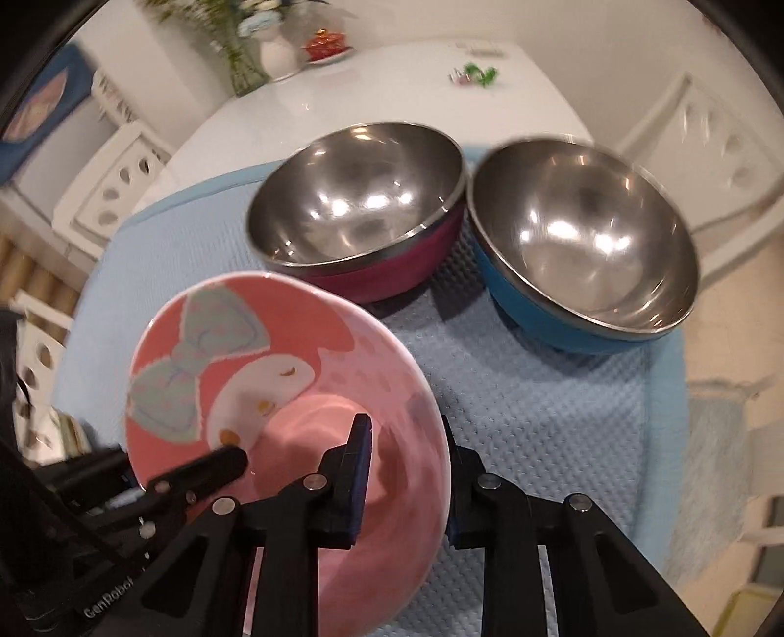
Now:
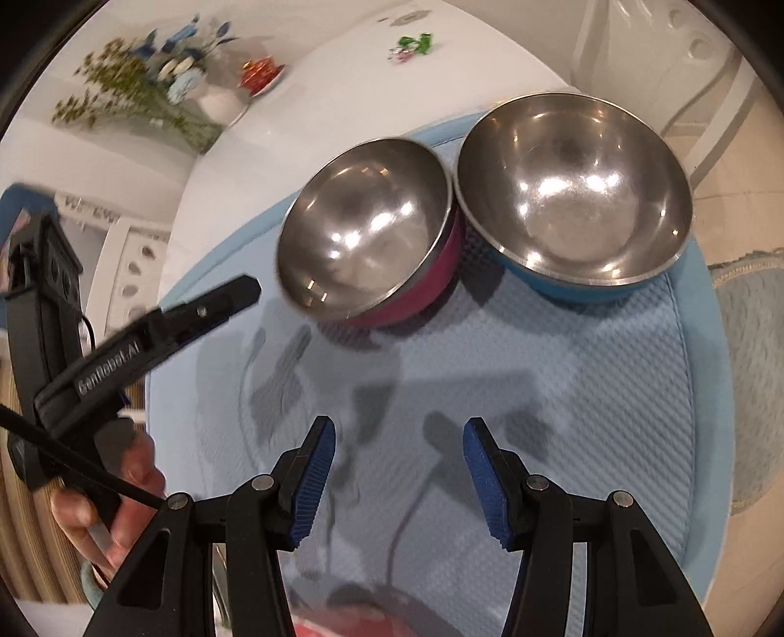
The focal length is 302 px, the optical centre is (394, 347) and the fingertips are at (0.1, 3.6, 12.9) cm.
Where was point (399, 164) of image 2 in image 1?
[418, 154]
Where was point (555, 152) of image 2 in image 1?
[575, 199]
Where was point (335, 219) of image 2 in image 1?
[332, 181]
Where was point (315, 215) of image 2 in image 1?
[316, 169]
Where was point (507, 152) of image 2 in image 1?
[530, 180]
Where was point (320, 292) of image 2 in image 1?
[281, 240]
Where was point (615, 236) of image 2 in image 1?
[607, 295]
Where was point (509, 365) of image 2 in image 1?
[455, 390]
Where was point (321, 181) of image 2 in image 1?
[337, 140]
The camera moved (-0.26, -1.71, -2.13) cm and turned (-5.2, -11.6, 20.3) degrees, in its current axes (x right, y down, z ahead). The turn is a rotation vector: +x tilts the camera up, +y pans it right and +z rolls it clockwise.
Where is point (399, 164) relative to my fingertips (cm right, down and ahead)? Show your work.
In image 1: (418, 154)
Lens distortion: too large to triangulate
Depth: about 16.3 cm
Right of the camera: about 0.3 cm
Down from the camera: about -11.4 cm
From the fingertips = (right, down, depth) - fingertips = (0.3, -11.4, 16.3) - (0.1, 3.6, 12.9) = (0.2, -15.0, 3.4) cm
Between the fingers? no
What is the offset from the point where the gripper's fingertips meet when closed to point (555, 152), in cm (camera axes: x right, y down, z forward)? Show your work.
In image 1: (575, 199)
Lens distortion: large, but it mostly cancels out here
Corrected for the turn = (575, 199) rotated by (5.2, 11.6, -20.3) degrees = (599, 60)
Disparity in y = 60 - 152 = -92 px
Pixels from centre = 60 - 347 = -287 px
Depth = (focal length * move down - pixels from centre * move ahead) / disparity = (302 * (-1.71) - (-287) * (-2.13)) / (-92) = (-516.42 - 611.31) / (-92) = -1127.73 / (-92) = 12.3 cm
Right of the camera: about 8.8 cm
Down from the camera: about -10.7 cm
From the fingertips = (right, down, depth) - fingertips = (8.8, -10.7, 12.3) - (0.1, 3.6, 12.9) = (8.7, -14.3, -0.6) cm
Between the fingers? no
